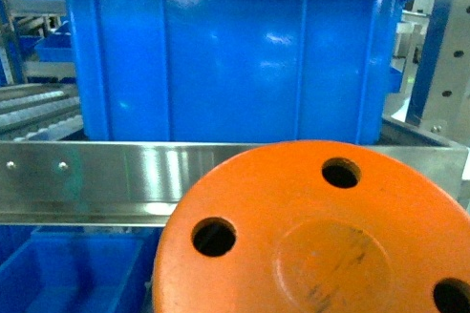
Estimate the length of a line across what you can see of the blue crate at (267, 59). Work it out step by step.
Real size ≈ 31.2 cm
Endpoints: (75, 59), (390, 59)
Size in the image = 390 − 75 = 315 px
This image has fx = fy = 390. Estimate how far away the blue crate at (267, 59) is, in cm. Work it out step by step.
Distance = focal length × real size ÷ size in the image = 390 × 31.2 ÷ 315 = 38.6 cm
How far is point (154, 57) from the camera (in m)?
0.373
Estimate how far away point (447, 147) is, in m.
0.409
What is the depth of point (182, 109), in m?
0.394
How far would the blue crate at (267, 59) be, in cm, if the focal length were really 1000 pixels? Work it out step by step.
Distance = focal length × real size ÷ size in the image = 1000 × 31.2 ÷ 315 = 99.0 cm
